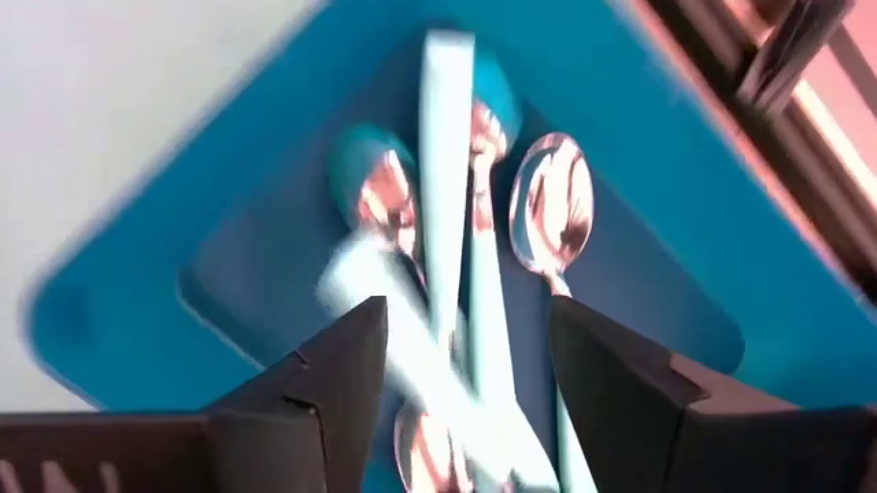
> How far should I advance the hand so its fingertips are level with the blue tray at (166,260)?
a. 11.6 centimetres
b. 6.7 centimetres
b
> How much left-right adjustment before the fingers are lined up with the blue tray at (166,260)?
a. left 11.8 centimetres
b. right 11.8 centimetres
a
